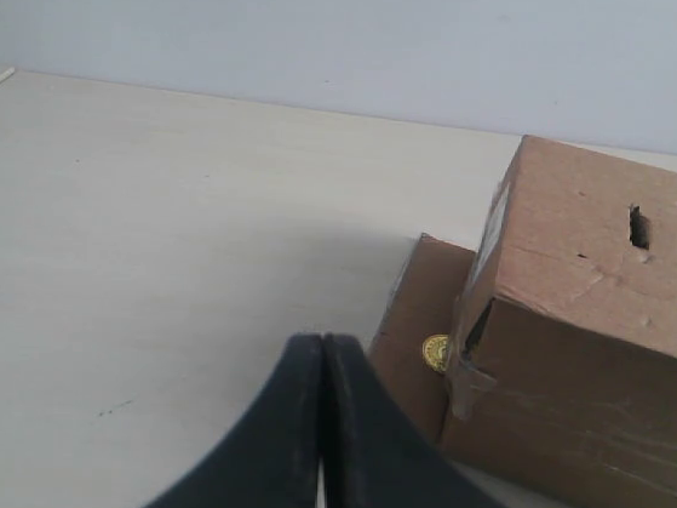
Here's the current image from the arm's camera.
What's the camera's distance to point column 47, row 391? Give it in cm.
The camera is 33.1 cm from point column 47, row 391.
Depth estimate for point column 135, row 354, please. Give it in cm.
It's 35.8 cm away.
I'd like to know which is nearer the camera: point column 237, row 166 or point column 124, row 318.
Looks like point column 124, row 318.
What is the true 3D distance from point column 47, row 391 to point column 162, row 268? Give it in cm.
About 11.7 cm, straight-line.
the depth at point column 162, row 268? Give it in cm.
Its depth is about 42.2 cm.
